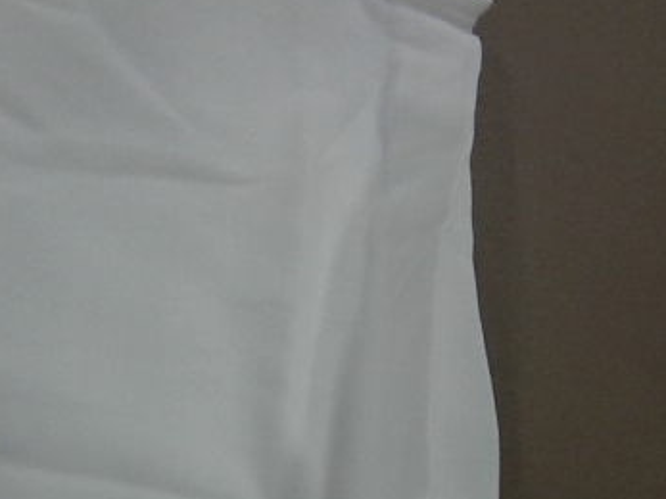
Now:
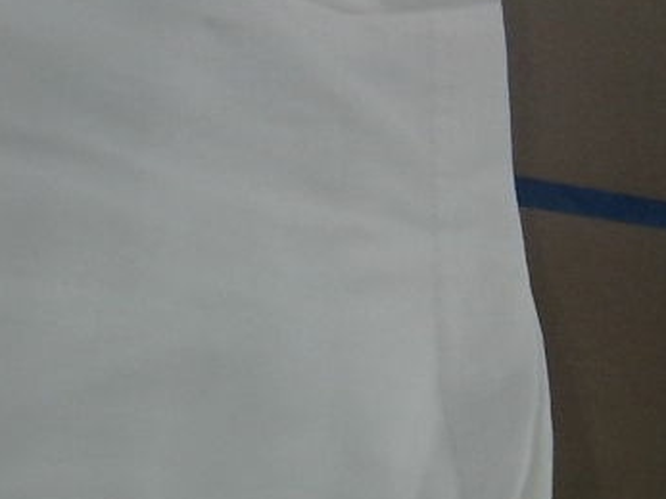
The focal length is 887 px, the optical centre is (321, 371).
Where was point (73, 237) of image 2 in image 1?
out of view
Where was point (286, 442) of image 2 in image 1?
out of view
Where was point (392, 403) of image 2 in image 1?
out of view
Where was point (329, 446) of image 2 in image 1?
out of view
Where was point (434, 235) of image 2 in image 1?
out of view
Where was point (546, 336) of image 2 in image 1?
out of view
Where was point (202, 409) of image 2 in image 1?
out of view
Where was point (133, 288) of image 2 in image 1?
out of view
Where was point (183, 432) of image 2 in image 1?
out of view
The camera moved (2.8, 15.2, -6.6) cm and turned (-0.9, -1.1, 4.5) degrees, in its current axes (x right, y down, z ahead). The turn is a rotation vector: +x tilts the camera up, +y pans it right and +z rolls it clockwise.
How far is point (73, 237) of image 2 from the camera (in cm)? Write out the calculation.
Match in image 1: out of view, so can't triangulate
Estimated depth ~ 19.7 cm
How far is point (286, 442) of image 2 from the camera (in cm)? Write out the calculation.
Match in image 1: out of view, so can't triangulate
Estimated depth ~ 19.8 cm
